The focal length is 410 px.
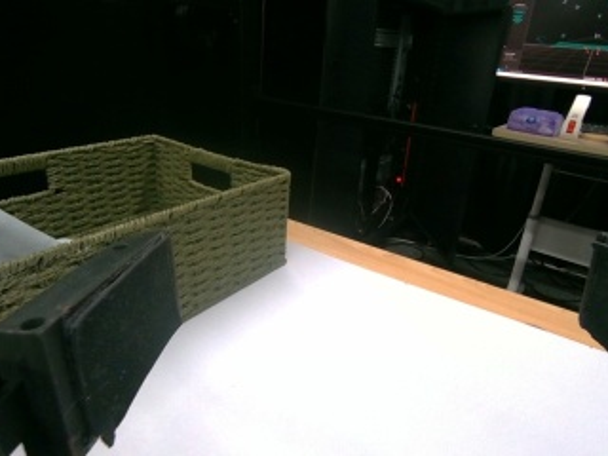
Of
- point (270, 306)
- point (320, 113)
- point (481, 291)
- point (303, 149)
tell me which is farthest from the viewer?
point (303, 149)

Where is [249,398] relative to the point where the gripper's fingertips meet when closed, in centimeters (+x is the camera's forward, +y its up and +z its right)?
(21.4, -12.6, -6.0)

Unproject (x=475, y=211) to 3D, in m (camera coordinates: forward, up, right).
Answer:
(2.062, 0.084, 0.891)

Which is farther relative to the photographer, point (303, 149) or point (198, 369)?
point (303, 149)

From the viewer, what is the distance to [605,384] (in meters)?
0.340

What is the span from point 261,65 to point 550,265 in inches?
61.75

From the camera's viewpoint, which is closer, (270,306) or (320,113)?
(270,306)

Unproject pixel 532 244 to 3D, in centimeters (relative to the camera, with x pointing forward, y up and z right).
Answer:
(148.3, -6.1, 86.5)

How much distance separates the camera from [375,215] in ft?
6.916

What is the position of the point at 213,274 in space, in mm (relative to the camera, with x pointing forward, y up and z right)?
(428, -47, -90)

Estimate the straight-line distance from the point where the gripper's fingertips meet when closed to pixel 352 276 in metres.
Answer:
0.396

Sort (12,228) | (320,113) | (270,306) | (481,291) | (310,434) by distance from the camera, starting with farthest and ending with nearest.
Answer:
(320,113)
(481,291)
(270,306)
(12,228)
(310,434)

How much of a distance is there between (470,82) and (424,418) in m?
1.499

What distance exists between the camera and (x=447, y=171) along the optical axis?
5.940 ft

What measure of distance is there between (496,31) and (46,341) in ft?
5.459

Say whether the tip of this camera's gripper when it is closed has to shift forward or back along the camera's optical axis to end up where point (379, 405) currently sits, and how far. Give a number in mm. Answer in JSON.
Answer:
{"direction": "forward", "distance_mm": 208}

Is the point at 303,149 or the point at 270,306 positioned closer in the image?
the point at 270,306

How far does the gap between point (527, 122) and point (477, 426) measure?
106.5cm

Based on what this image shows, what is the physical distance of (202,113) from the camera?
4.553ft

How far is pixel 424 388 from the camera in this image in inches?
13.23

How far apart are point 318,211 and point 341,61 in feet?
1.844

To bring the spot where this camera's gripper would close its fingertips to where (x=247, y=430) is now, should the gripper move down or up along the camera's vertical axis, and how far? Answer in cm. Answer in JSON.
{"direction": "down", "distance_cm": 13.8}

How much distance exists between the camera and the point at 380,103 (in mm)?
2071

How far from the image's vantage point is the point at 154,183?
64.0cm

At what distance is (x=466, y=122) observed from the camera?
1.530 m

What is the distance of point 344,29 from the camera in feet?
4.674

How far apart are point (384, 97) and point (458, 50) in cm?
52.4
